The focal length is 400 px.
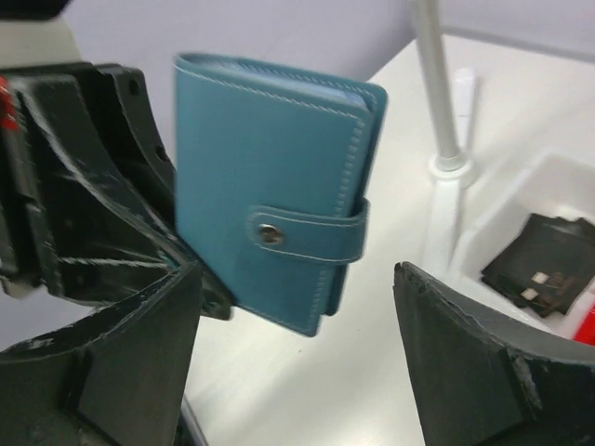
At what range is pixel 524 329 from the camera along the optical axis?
8.5 centimetres

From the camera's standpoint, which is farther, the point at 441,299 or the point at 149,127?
the point at 149,127

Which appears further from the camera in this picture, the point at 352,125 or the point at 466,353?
the point at 352,125

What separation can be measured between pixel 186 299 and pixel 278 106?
0.232 ft

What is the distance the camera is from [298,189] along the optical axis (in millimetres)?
148

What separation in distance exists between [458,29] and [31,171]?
0.756 m

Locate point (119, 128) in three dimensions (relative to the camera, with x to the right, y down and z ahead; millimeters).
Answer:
(-83, -44, 187)

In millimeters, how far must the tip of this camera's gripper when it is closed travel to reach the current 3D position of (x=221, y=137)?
57

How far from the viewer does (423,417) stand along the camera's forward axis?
0.108 meters

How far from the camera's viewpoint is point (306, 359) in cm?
47.6

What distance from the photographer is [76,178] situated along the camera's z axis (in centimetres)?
16.9

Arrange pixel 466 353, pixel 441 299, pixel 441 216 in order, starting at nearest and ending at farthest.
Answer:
pixel 466 353
pixel 441 299
pixel 441 216

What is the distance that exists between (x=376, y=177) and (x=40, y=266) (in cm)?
47.3

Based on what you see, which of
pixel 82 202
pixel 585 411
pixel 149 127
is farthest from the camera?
pixel 149 127

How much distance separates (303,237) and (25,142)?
11.4 cm

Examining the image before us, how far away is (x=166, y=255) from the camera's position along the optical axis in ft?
0.583

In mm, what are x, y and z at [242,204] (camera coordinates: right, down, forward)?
(-22, -7, 159)

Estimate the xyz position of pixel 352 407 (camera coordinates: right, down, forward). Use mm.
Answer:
(58, 194, 421)

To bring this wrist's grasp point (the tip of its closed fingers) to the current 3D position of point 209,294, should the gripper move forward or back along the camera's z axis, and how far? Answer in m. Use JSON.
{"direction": "forward", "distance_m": 0.029}

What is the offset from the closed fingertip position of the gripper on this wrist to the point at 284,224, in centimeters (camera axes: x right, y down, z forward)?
(-0.5, -1.7, 0.4)

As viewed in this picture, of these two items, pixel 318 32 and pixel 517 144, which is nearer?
pixel 517 144

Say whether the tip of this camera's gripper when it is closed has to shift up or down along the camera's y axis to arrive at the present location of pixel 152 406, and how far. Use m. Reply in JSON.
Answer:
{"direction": "down", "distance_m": 0.026}

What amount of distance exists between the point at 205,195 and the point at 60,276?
3.18 inches

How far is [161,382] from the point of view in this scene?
0.330ft

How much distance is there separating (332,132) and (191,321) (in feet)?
0.254

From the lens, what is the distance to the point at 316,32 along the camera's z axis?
26.30 inches

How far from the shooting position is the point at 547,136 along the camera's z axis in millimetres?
503
